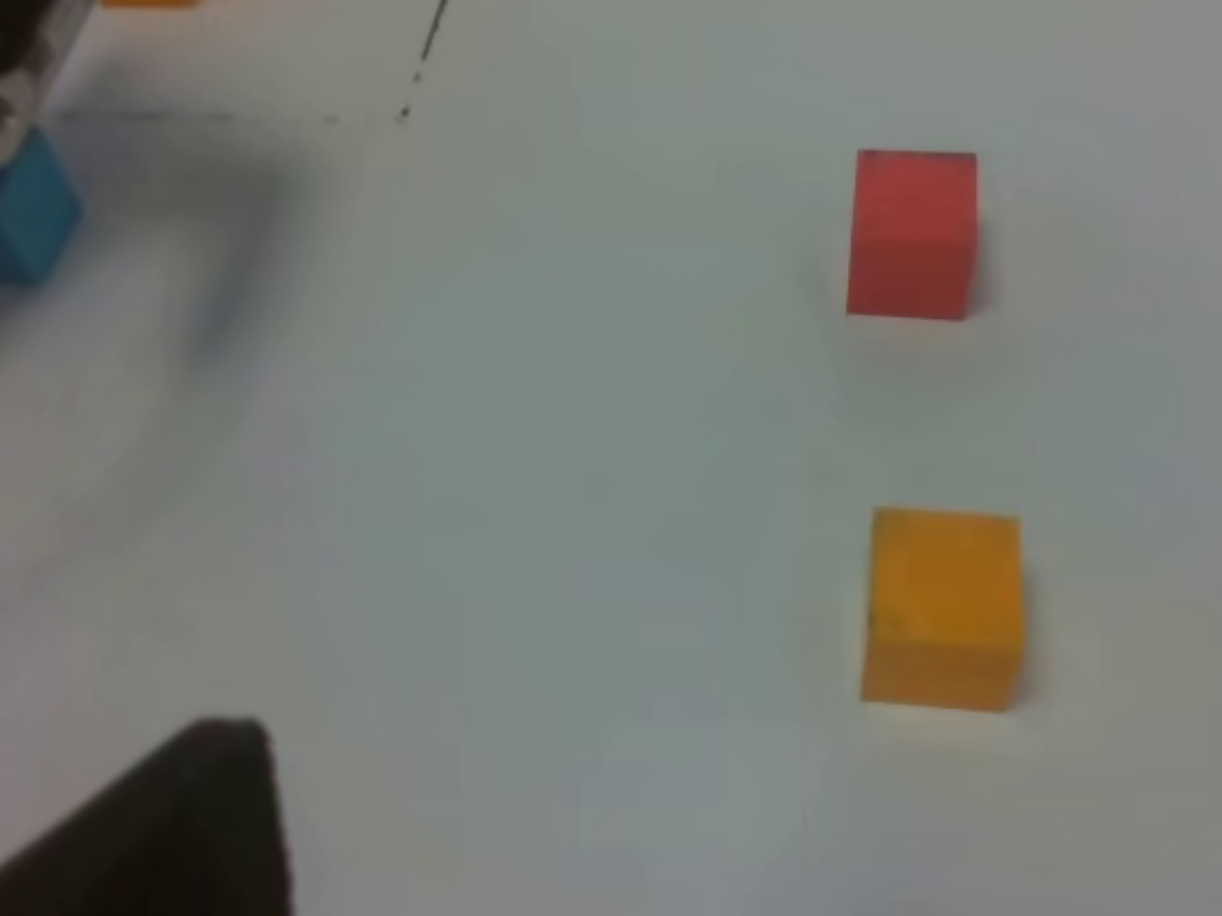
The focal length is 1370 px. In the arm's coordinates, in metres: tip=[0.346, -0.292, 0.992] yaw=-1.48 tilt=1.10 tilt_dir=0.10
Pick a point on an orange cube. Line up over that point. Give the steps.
Orange cube: pixel (946, 606)
Going straight down, the gripper lands: below the image
Offset right in the image: about 0.065 m
Offset up in the image: about 0.138 m
Image right, in the arm's axes = (cos(yaw), sin(yaw)) = (cos(-1.48), sin(-1.48)) = (0.091, -0.996)
Image up, in the arm's axes = (-sin(yaw), cos(yaw)) = (0.996, 0.091)
Move = offset right * image right + offset up * image up = 0.065 * (0.091, -0.996) + 0.138 * (0.996, 0.091) = (0.143, -0.052) m
Target = tip + move = (0.346, -0.292) + (0.143, -0.052) = (0.489, -0.344) m
Length of the move = sqrt(0.143^2 + (-0.052)^2) = 0.152 m
Lined up before moving (within 0.02 m)? 0.152 >= 0.02, so no
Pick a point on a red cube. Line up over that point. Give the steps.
Red cube: pixel (912, 228)
Going straight down, the gripper lands: below the image
Offset right in the image: about 0.070 m
Offset up in the image: about 0.275 m
Image right, in the arm's axes = (cos(yaw), sin(yaw)) = (cos(-1.48), sin(-1.48)) = (0.091, -0.996)
Image up, in the arm's axes = (-sin(yaw), cos(yaw)) = (0.996, 0.091)
Move = offset right * image right + offset up * image up = 0.070 * (0.091, -0.996) + 0.275 * (0.996, 0.091) = (0.280, -0.045) m
Target = tip + move = (0.346, -0.292) + (0.280, -0.045) = (0.626, -0.337) m
Length of the move = sqrt(0.280^2 + (-0.045)^2) = 0.284 m
Lined up before moving (within 0.02 m)? 0.284 >= 0.02, so no
